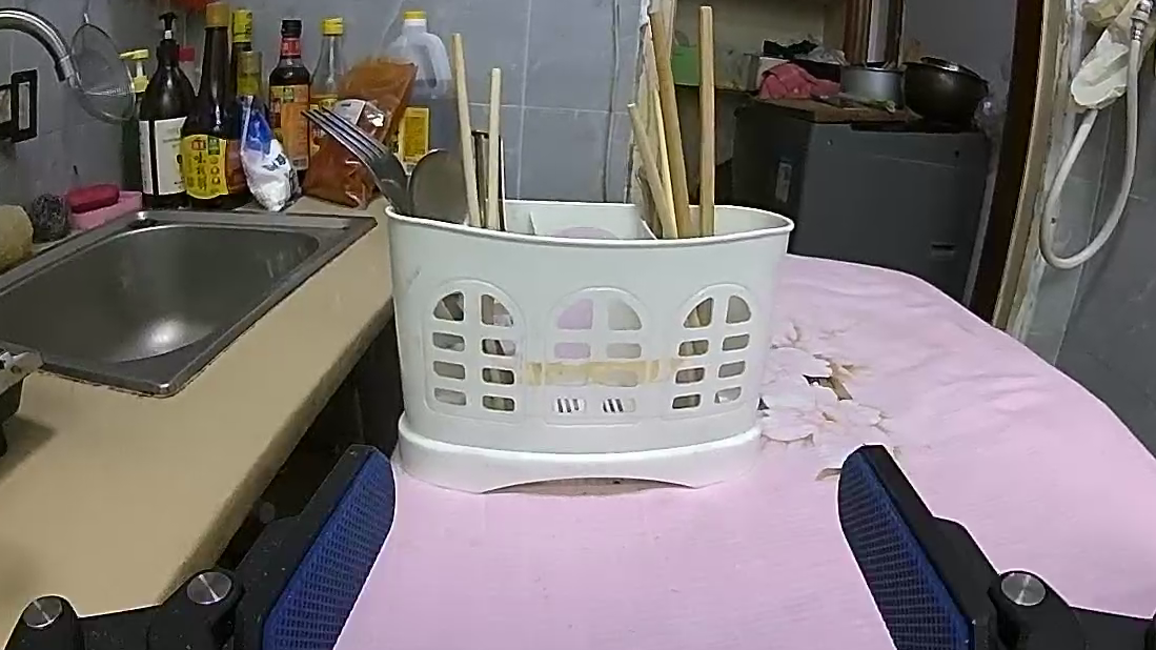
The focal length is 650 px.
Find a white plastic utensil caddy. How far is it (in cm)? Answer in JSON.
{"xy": [591, 350], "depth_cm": 27.4}
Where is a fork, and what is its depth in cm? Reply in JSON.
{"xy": [357, 147], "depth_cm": 27.9}
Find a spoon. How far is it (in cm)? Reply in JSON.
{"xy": [439, 187], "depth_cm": 28.4}
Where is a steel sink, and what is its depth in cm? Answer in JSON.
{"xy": [155, 298], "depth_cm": 65.2}
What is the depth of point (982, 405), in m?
0.39
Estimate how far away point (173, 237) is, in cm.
65.7
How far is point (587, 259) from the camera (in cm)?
25.9
